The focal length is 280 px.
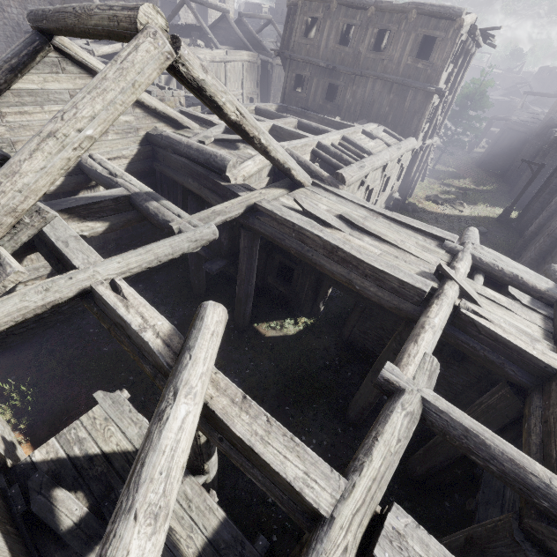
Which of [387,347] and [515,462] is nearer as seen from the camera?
[515,462]

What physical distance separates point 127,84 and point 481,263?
24.2 ft

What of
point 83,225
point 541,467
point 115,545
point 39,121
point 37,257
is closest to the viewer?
point 115,545

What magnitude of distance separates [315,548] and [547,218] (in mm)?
23025

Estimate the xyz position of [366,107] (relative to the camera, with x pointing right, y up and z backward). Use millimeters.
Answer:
(5147, 9993, -16570)

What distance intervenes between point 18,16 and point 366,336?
39.1 metres

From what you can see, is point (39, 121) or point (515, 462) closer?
point (515, 462)

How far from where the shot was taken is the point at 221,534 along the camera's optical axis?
460cm

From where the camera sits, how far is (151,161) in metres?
9.03

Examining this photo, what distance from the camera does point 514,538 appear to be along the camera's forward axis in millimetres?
3336

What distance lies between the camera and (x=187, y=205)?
352 inches

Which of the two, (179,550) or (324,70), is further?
(324,70)

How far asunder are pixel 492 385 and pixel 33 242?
38.1 feet

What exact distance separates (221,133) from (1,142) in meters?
5.63

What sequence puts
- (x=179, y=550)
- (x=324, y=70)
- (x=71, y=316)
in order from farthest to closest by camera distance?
(x=324, y=70), (x=71, y=316), (x=179, y=550)

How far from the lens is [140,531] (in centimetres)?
205

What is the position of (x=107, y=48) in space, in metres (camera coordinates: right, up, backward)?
(-11.22, 15.15, -18.66)

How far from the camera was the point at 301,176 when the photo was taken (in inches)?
305

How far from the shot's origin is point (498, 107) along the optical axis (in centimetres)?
5537

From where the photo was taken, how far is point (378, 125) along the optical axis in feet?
49.0

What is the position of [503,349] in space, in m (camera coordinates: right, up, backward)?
(3.86, -1.22, -4.82)

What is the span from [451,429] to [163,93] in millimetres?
18043

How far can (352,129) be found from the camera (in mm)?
12938
